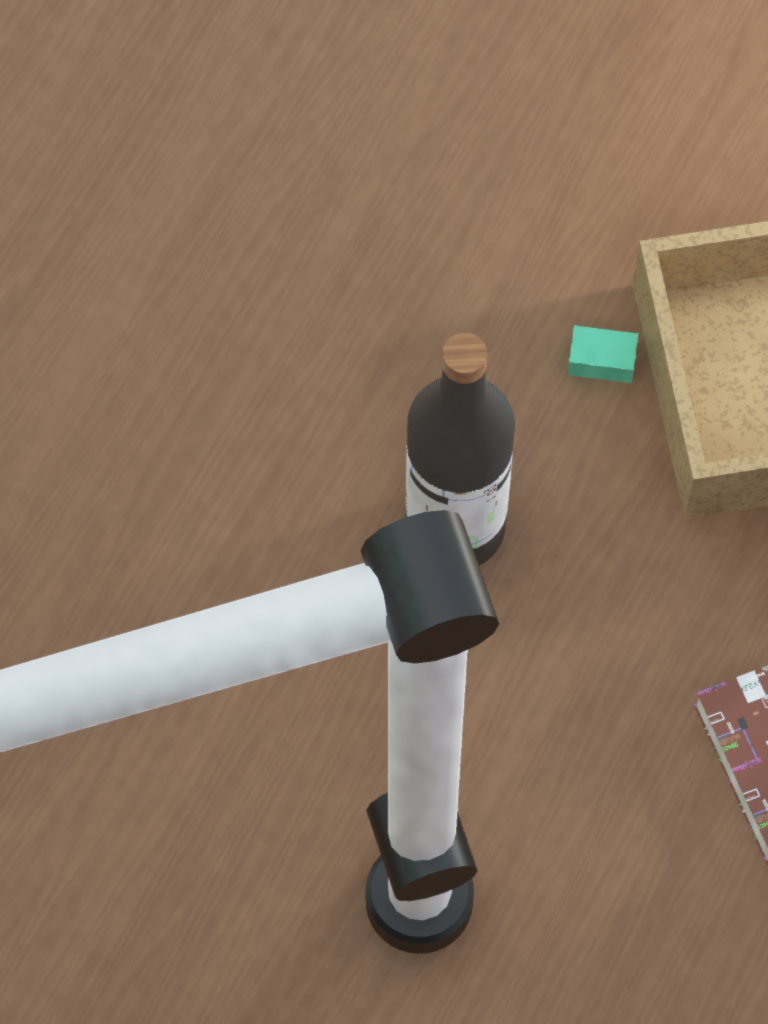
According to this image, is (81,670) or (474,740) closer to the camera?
(81,670)

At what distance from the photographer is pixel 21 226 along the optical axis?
257.4cm

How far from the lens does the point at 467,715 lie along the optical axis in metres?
2.417

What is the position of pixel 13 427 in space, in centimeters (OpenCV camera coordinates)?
(-28.4, -6.5, 250.7)

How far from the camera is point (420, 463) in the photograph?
2308 mm

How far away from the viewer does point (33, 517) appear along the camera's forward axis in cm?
247.8

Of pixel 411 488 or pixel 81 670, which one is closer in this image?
pixel 81 670

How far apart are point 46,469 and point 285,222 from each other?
27.8cm

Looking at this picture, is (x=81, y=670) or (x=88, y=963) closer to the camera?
(x=81, y=670)

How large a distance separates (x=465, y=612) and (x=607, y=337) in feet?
2.603

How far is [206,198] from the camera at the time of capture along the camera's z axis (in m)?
2.584

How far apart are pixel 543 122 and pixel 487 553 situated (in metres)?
0.380

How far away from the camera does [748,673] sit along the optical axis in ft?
7.881

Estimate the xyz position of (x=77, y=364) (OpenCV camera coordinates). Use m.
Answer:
(-0.237, -0.114, 2.528)

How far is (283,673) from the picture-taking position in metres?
2.430

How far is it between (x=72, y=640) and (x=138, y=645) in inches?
24.44

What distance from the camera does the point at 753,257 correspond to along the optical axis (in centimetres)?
252.0
